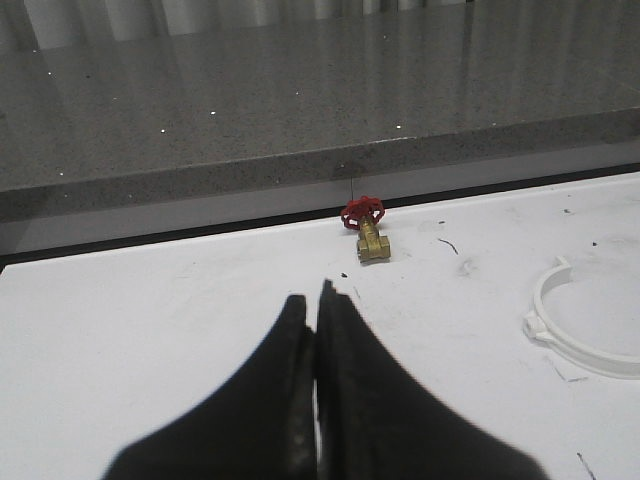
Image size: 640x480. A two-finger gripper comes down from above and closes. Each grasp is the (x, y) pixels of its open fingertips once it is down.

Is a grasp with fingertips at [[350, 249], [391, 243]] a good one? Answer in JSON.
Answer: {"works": true}

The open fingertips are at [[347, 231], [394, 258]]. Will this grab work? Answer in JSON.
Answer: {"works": false, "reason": "finger_hits_object"}

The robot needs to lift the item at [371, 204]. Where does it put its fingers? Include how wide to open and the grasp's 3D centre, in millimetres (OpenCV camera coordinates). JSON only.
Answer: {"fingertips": [[342, 244], [401, 242]], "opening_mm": 67, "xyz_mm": [58, 29, 552]}

